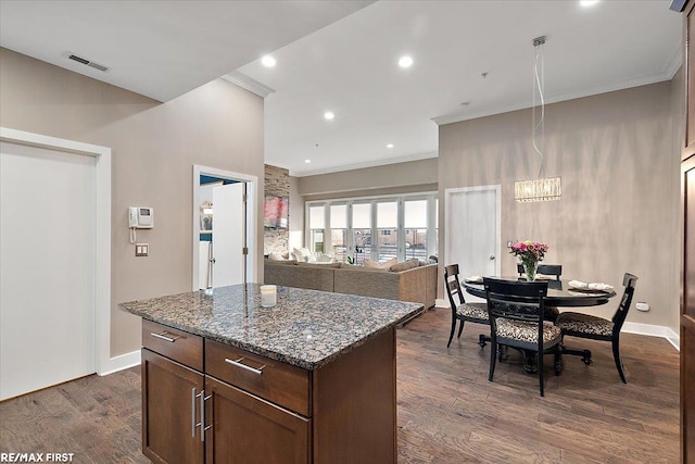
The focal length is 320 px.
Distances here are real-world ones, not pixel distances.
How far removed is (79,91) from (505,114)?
517 cm

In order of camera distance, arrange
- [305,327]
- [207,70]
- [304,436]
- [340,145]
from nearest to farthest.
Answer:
[304,436] < [305,327] < [207,70] < [340,145]

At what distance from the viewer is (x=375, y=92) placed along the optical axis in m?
4.29

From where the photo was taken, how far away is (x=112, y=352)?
2.90 m

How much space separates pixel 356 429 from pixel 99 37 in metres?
2.92

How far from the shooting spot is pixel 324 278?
4996mm

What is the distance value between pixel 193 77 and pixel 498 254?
455cm

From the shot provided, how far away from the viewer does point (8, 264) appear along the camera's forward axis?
96.0 inches

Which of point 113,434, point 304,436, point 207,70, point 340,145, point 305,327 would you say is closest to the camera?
point 304,436

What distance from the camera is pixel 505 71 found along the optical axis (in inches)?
146

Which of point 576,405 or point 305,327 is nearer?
point 305,327

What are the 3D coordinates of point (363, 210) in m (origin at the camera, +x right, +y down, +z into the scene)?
(0.45, -0.62, 9.05)

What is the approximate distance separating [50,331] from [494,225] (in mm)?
5371

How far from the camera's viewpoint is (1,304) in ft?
7.92

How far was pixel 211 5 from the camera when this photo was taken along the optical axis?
1910mm

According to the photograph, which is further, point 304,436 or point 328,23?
point 328,23

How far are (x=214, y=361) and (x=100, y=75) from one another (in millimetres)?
2825

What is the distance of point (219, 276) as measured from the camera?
171 inches

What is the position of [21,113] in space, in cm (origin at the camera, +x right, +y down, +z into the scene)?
(-248, -90, 241)

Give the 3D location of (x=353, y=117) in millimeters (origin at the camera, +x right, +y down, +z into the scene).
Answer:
(99, -1881, 5230)

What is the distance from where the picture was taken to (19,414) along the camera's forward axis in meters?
2.23

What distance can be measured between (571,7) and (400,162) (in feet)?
17.4

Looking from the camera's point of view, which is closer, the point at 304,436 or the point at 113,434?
the point at 304,436
